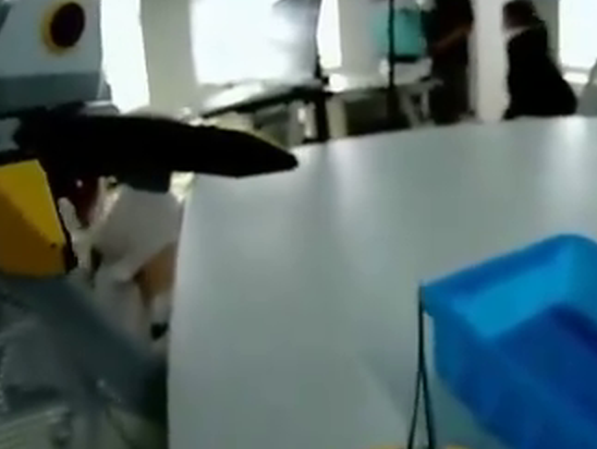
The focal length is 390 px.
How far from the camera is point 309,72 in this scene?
0.796 metres

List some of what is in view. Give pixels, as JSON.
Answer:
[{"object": "thin tweezers", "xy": [418, 376]}]

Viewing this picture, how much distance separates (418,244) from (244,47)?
3868 millimetres

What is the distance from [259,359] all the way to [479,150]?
0.525 m

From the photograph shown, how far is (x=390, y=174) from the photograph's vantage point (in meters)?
0.533

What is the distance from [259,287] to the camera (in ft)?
1.038

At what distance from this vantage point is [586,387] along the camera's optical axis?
0.151m

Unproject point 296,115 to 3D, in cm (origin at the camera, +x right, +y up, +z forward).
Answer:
(-3.3, 61.2, 217.8)

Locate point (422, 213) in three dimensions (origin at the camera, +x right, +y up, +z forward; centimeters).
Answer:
(12.9, 1.2, 39.6)

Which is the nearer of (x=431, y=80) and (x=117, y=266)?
(x=117, y=266)

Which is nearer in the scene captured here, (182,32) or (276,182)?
(276,182)

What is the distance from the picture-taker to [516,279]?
0.193 m

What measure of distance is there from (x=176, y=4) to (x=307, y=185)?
3.917 meters

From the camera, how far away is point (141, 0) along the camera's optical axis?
11.197ft

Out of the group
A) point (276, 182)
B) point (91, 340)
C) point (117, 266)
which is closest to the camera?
point (91, 340)

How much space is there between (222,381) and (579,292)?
0.756ft

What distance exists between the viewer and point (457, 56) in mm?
2097

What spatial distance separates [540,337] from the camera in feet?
0.633
